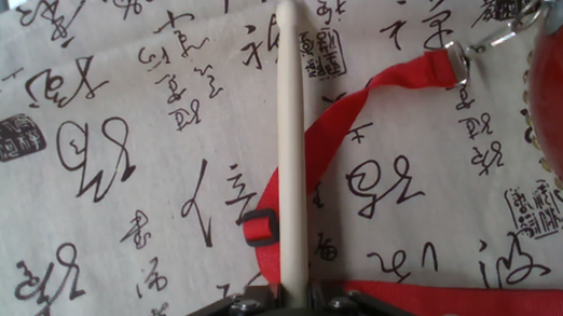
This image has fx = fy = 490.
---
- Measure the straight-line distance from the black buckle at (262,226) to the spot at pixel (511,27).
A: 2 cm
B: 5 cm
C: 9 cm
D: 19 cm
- D
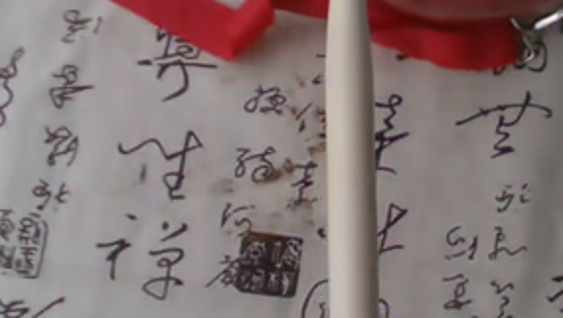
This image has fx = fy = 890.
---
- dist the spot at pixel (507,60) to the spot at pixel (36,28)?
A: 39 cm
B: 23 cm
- B
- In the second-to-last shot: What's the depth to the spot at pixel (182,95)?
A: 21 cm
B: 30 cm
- B
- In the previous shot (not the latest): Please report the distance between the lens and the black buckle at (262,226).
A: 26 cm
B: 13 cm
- A
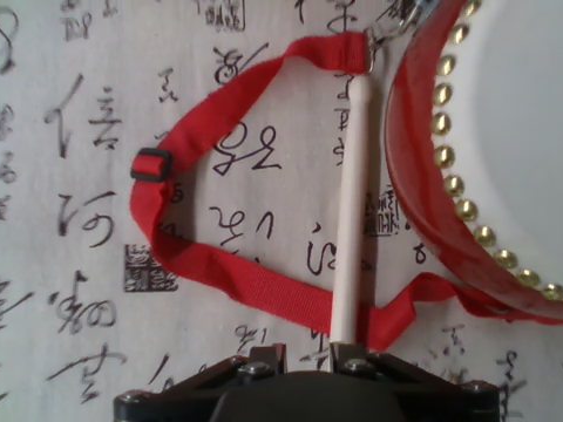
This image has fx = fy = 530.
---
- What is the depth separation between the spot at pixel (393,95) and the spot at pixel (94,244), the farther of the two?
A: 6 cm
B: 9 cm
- A
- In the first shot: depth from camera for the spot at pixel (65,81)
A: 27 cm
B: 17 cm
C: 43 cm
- A
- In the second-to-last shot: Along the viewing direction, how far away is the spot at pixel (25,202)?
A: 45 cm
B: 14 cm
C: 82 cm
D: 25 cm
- A
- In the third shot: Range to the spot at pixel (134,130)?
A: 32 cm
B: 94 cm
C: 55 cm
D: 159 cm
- A
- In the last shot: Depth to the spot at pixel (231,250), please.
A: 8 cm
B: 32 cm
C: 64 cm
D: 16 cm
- B
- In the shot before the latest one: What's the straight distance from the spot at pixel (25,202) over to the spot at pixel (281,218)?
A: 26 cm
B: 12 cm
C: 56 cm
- B
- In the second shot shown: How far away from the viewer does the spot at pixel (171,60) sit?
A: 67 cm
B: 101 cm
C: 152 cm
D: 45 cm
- D
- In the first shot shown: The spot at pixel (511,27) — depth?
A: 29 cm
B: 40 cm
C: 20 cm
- A
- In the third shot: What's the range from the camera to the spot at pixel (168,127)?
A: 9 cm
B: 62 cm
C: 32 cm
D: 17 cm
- C
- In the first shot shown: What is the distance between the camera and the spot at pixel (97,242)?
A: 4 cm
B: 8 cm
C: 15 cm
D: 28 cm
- D
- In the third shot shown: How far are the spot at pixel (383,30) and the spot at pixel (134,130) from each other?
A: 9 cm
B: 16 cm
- B
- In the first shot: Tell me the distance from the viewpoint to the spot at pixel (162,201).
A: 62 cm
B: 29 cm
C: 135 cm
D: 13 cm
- B
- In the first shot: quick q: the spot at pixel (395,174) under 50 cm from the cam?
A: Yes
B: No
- A
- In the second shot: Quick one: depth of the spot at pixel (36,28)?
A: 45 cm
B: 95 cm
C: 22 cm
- A
